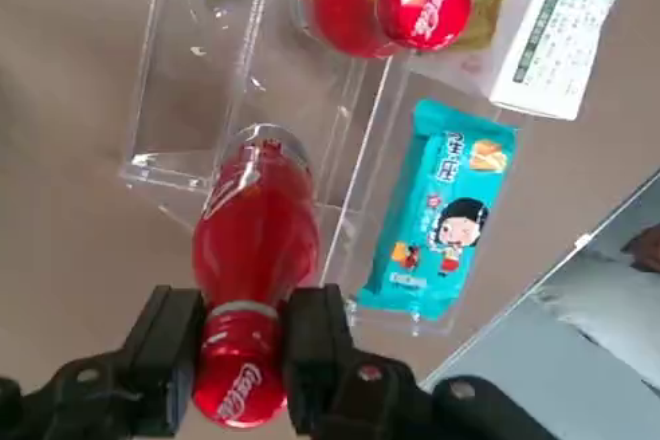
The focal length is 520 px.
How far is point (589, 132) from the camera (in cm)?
46.4
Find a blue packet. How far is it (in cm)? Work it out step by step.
Position in the image: (456, 164)
Edges: (408, 313), (470, 114)
Span in pixels = √((470 - 408)² + (313 - 114)²) = 208 px
Physical span ≈ 11.4 cm
Depth = focal length · physical span / span in pixels = 520 · 11.4 / 208 = 28.5 cm
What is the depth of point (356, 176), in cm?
45.9
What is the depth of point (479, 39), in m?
0.206
